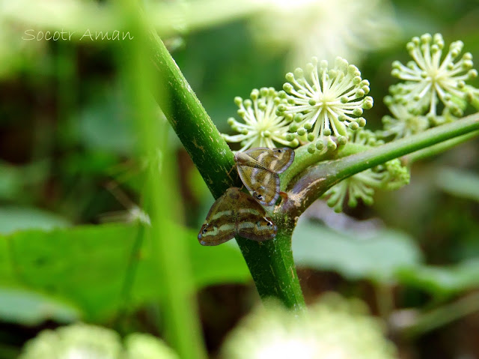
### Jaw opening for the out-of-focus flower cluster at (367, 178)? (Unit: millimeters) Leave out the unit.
15

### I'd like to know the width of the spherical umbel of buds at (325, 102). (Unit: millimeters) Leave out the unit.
15

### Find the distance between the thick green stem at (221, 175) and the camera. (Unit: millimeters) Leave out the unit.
130

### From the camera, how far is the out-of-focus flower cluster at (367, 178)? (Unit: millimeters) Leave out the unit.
150

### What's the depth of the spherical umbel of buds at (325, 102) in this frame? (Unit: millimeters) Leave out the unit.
140

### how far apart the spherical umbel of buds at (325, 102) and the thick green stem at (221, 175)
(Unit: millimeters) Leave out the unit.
24

